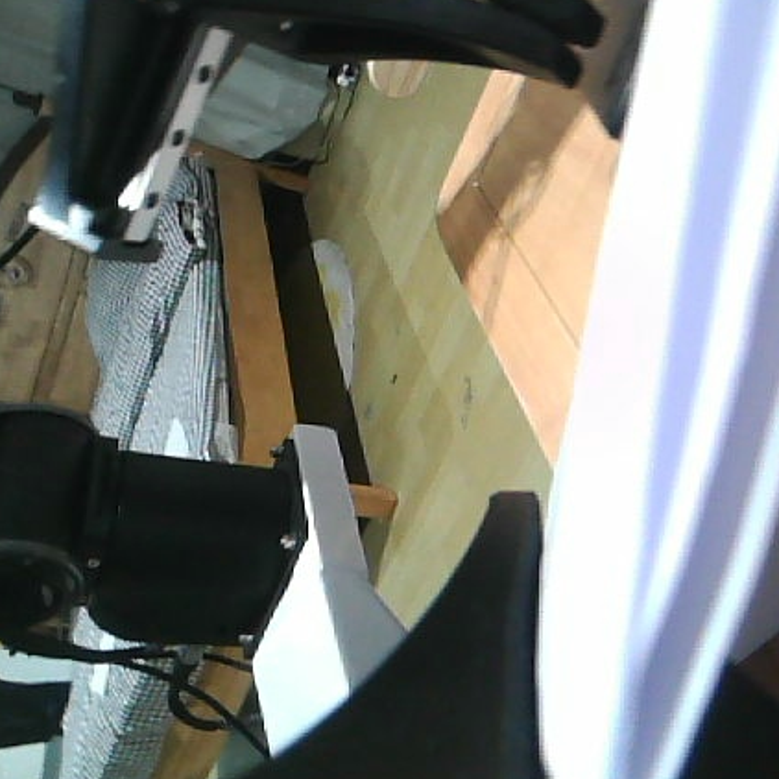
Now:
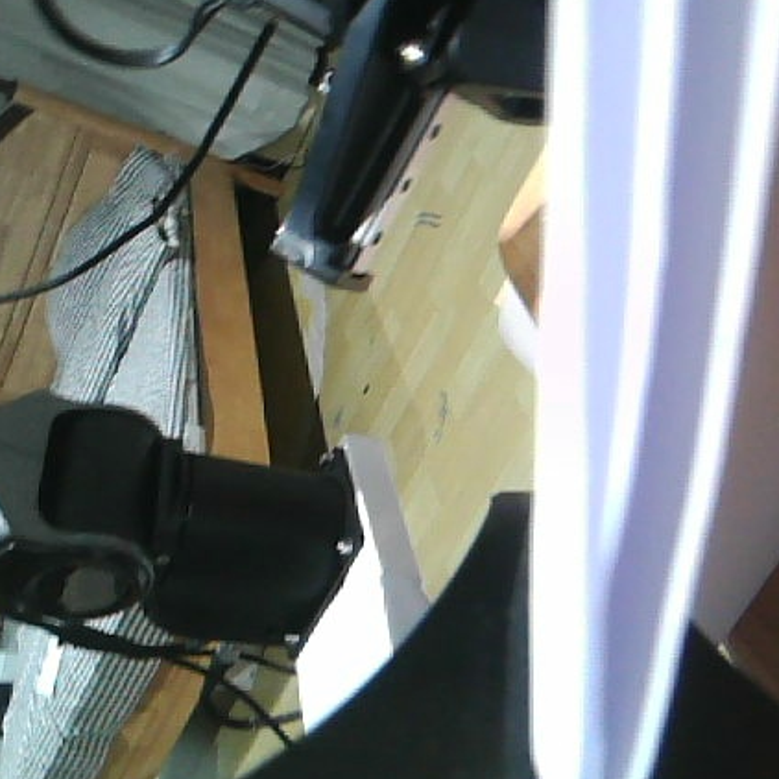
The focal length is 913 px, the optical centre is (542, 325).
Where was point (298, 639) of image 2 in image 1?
[251, 638]
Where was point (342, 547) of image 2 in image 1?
[286, 541]
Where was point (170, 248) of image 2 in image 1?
[198, 249]
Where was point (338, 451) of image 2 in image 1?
[289, 442]
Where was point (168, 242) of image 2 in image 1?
[196, 244]
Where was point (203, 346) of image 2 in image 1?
[232, 344]
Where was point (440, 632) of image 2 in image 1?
on the gripper
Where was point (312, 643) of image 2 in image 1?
[266, 642]
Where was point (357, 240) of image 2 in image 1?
[125, 205]
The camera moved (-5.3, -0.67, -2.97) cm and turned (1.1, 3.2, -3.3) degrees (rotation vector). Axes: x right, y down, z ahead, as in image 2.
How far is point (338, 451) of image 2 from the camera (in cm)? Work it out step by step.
Same point in image 1: (289, 442)
Lens distortion: small
Corrected for the turn = (289, 442) rotated by (-1.1, -3.2, 3.3) degrees = (225, 446)
Disparity in x = 225 - 338 = -113 px
Pixels from centre = 225 - 542 = -317 px
Depth = (focal length * move right - pixels from centre * move ahead) / disparity = (913 * (-5.3) - (-317) * (-2.97)) / (-113) = (-4838.9 - 941.49) / (-113) = -5780.39 / (-113) = 51.2 cm
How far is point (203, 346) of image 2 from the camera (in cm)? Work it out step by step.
Same point in image 1: (232, 344)
Lens distortion: small
Corrected for the turn = (232, 344) rotated by (-1.1, -3.2, 3.3) degrees = (173, 342)
Disparity in x = 173 - 203 = -30 px
Pixels from centre = 173 - 542 = -369 px
Depth = (focal length * move right - pixels from centre * move ahead) / disparity = (913 * (-5.3) - (-369) * (-2.97)) / (-30) = (-4838.9 - 1095.93) / (-30) = -5934.83 / (-30) = 197.8 cm
